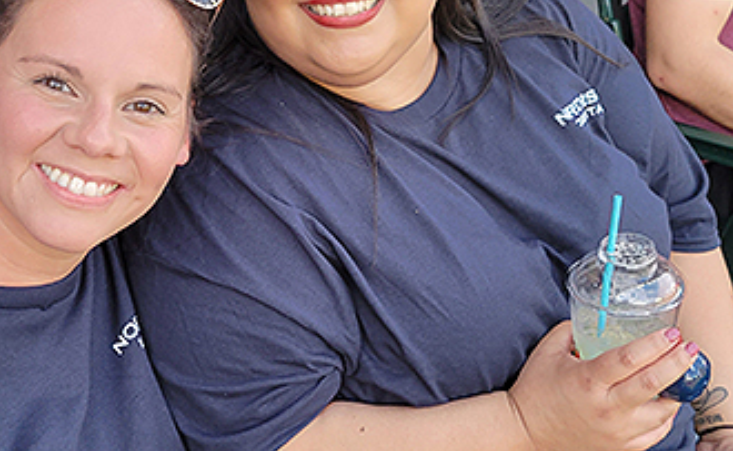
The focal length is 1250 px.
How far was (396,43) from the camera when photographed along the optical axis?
1.64 meters

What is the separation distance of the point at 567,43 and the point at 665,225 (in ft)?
1.03

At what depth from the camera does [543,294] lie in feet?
5.39

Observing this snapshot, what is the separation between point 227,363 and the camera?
140 centimetres

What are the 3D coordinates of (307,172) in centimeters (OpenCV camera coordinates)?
(-7, -7, 153)

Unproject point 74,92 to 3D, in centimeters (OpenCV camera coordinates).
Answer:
(-31, -14, 131)

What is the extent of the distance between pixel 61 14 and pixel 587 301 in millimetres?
684

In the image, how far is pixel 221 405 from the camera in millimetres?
1396

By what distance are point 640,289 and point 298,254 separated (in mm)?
408

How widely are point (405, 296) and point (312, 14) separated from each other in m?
0.38

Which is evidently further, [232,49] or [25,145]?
[232,49]

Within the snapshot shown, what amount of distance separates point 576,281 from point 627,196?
308 mm

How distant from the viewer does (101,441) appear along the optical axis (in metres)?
1.36

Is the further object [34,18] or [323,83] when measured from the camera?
[323,83]

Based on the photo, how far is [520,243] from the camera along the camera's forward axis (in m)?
1.66

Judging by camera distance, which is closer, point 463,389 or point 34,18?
point 34,18

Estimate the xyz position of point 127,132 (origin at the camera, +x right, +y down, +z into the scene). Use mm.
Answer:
(-255, -100, 1317)

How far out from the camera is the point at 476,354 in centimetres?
157

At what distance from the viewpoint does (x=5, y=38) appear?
1.33m

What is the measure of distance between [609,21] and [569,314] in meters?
1.04

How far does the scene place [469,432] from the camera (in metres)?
1.51
